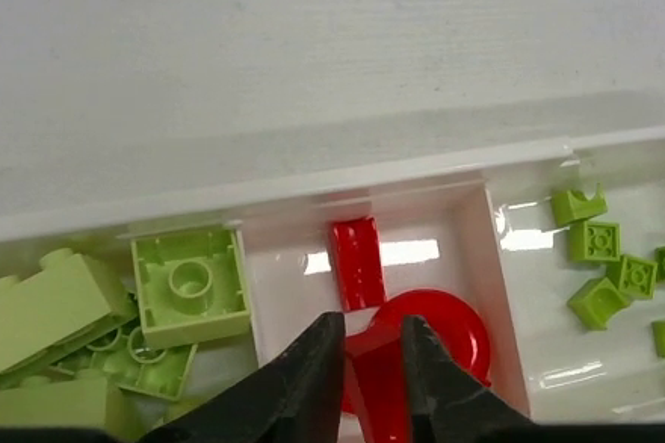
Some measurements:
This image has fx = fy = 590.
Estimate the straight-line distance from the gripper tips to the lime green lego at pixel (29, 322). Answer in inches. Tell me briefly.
Close to 3.8 in.
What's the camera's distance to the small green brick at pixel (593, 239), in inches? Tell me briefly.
Depth: 9.6 in.
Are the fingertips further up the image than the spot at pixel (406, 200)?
No.
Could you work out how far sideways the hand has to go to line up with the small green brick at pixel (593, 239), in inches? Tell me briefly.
Should be 3.3 in to the right.
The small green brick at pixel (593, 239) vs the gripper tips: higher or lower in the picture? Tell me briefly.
The small green brick at pixel (593, 239) is higher in the picture.
